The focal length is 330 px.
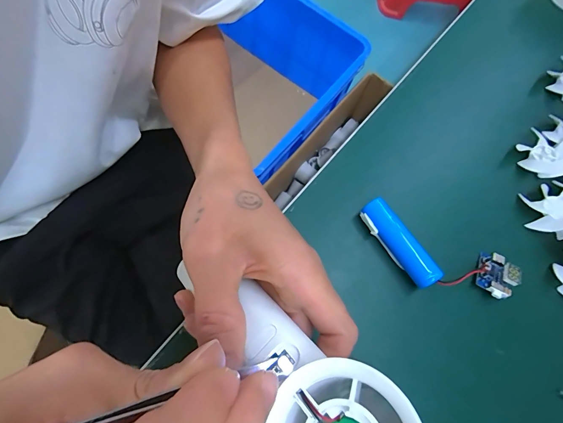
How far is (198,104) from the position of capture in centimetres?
26.0

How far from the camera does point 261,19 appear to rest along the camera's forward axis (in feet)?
3.344

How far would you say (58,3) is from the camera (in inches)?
7.42

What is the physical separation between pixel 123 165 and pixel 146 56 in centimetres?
12.0

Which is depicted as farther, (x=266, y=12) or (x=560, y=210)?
(x=266, y=12)

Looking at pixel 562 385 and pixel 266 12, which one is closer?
pixel 562 385

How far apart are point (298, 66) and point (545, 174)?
0.900 metres

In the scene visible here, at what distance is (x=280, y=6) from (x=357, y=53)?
289 millimetres

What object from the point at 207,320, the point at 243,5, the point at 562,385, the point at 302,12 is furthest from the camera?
the point at 302,12

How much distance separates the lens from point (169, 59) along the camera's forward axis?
0.966 ft

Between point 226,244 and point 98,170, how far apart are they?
0.673 feet

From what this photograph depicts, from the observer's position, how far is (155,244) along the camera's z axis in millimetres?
351

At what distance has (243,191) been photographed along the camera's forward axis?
0.184 m

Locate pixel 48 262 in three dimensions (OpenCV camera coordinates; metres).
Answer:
(-0.237, 0.052, 0.328)

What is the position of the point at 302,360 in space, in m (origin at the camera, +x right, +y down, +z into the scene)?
(0.009, 0.065, 0.146)

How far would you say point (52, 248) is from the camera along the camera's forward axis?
0.325 m

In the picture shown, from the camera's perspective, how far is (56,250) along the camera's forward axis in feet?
1.073

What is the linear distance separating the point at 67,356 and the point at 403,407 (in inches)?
4.79

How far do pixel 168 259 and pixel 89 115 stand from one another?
166mm

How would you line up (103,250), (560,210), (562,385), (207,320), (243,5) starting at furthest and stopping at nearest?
1. (103,250)
2. (243,5)
3. (560,210)
4. (562,385)
5. (207,320)

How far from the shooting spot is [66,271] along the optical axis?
1.096 feet

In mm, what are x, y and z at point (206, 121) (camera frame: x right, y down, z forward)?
(-55, -65, 240)

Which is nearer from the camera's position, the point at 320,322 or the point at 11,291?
the point at 320,322
